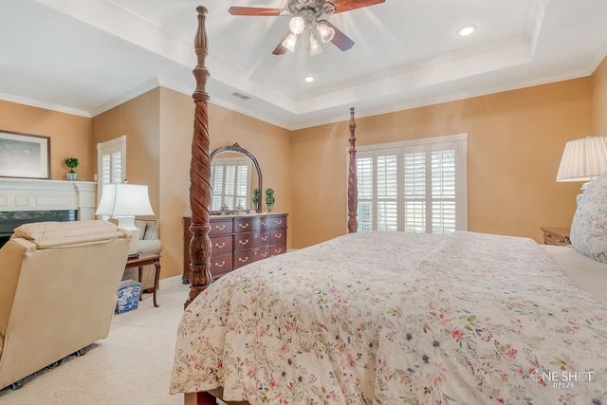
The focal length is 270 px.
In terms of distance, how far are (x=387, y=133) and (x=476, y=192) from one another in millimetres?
1603

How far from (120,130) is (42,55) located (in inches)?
51.0

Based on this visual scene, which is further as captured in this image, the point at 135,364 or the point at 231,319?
the point at 135,364

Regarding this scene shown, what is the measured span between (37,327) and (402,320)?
2.13 metres

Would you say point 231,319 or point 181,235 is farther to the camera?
point 181,235

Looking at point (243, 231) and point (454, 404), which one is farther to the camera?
point (243, 231)

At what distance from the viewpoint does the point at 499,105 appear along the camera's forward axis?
143 inches

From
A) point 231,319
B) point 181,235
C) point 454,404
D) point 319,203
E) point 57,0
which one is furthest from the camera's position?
point 319,203

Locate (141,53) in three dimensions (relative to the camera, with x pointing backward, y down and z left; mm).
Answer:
(-2881, -1596, 1734)

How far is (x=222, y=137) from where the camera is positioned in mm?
4242

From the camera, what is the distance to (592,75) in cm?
310

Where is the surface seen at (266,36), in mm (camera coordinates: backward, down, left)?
(-3035, -1875, 423)

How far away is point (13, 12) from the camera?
2289 mm

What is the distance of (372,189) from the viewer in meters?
4.60

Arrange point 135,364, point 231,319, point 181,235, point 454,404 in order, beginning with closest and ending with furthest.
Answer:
point 454,404, point 231,319, point 135,364, point 181,235

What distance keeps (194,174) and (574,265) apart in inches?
77.7

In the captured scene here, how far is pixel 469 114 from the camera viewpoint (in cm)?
384

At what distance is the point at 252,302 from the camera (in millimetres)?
1102

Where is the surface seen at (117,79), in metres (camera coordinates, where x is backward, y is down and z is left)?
(-3.54, -1.62, 2.45)

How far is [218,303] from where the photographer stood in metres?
1.19

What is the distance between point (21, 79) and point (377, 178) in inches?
208

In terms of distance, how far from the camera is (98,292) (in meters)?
1.92

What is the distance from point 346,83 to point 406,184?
1.86 metres
